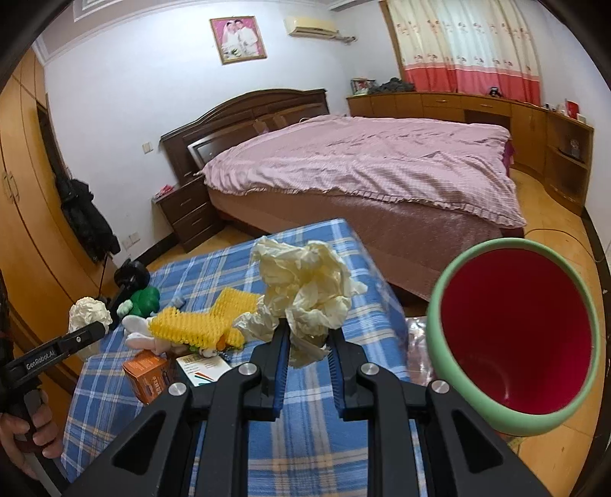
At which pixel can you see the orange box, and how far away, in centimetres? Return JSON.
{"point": [147, 375], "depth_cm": 19.0}
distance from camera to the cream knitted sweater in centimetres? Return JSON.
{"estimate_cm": null}
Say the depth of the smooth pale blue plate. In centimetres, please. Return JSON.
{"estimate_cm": null}
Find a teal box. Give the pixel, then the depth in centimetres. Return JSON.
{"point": null, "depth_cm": null}
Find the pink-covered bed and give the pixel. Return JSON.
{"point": [363, 168]}
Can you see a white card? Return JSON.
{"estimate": true}
